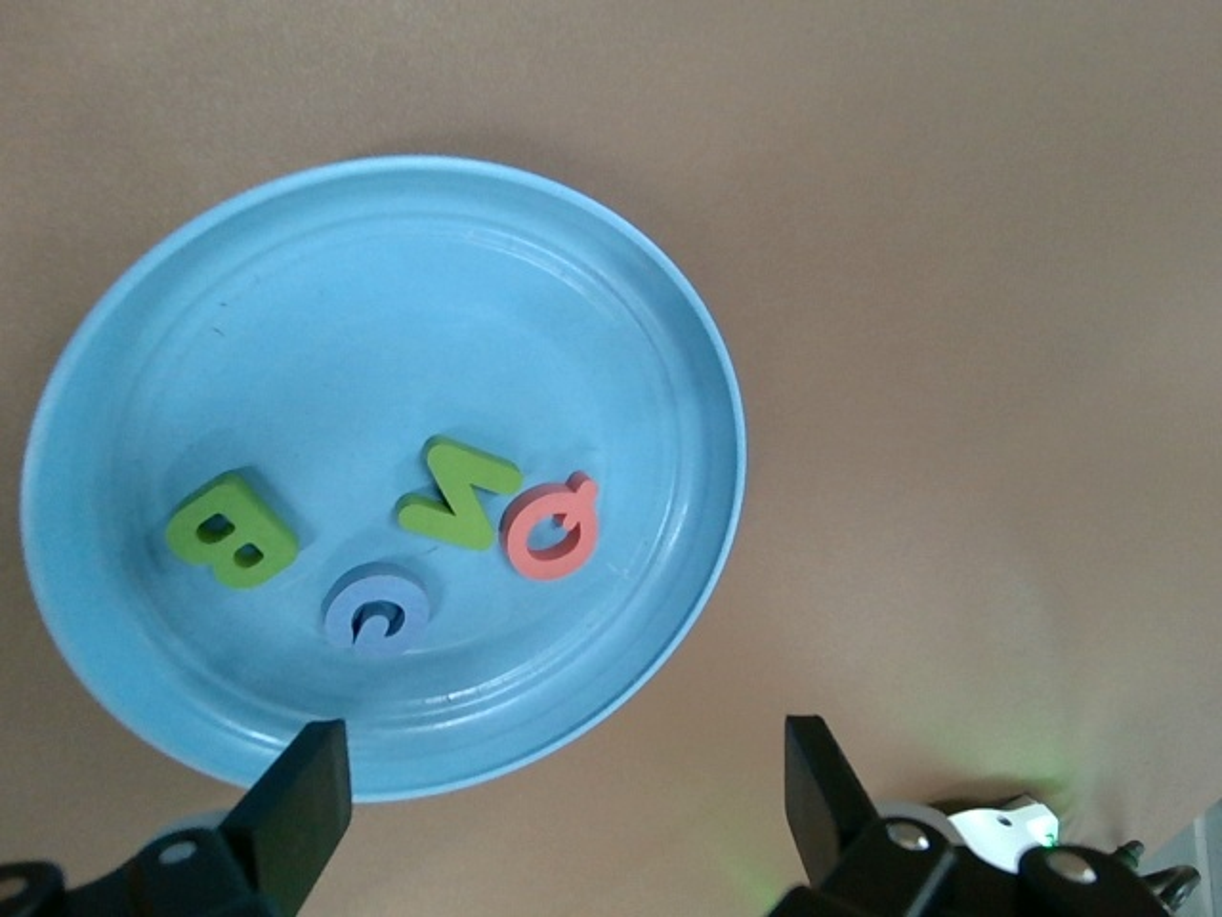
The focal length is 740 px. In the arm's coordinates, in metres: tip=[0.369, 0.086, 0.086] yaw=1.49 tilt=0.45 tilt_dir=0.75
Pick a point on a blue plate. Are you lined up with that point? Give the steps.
Blue plate: pixel (363, 310)
Where the gripper would land: (490, 549)
Error right in the image ~ -0.028 m
Error up in the image ~ 0.078 m
Image right, in the arm's axes = (cos(yaw), sin(yaw)) = (cos(1.49), sin(1.49)) = (0.081, 0.997)
Image up, in the arm's axes = (-sin(yaw), cos(yaw)) = (-0.997, 0.081)
Move = error right * image right + error up * image up = -0.028 * (0.081, 0.997) + 0.078 * (-0.997, 0.081) = (-0.080, -0.022) m
New position = tip + move = (0.369, 0.086) + (-0.080, -0.022) = (0.289, 0.064) m
Distance to move = sqrt((-0.080)**2 + (-0.022)**2) = 0.083 m
Lined up (within 0.02 m)? 0.083 >= 0.02, so no
